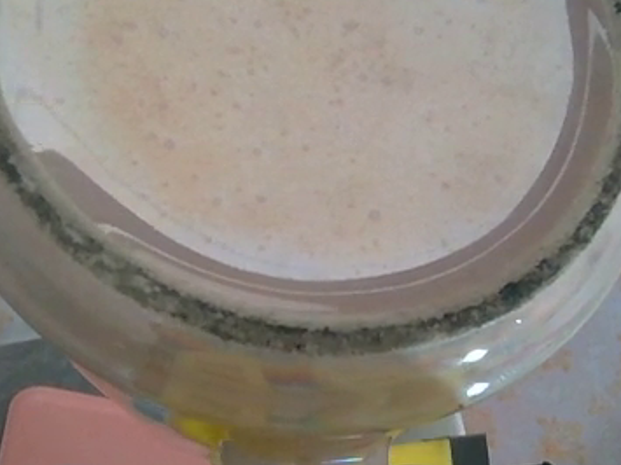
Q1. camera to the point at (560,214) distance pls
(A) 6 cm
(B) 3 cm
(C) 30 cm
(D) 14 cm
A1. A

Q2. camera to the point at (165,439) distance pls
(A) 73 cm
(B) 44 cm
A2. A

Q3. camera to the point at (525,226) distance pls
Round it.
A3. 6 cm.

